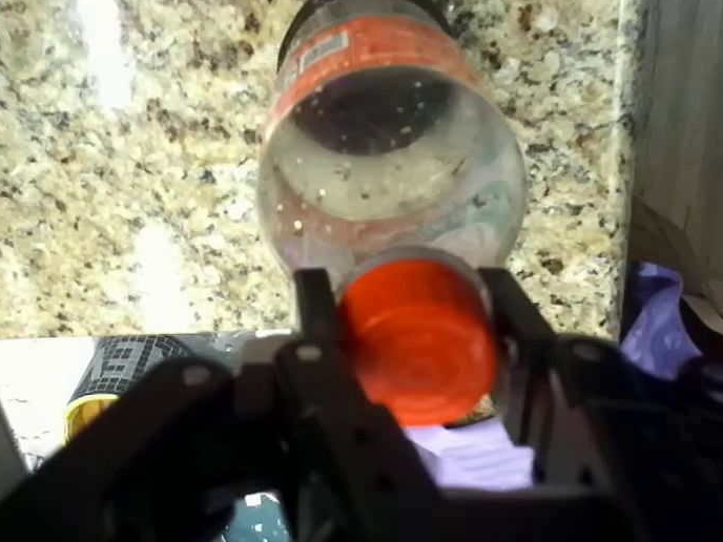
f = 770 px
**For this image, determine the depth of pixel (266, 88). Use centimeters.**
34.9 centimeters.

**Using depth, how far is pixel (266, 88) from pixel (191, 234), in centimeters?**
8.9 centimeters.

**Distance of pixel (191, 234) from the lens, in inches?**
15.4 inches.

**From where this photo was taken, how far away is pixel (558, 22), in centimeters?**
33.0 centimeters.

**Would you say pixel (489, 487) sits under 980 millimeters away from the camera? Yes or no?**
Yes.

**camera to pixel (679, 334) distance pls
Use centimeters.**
48.6 centimeters.

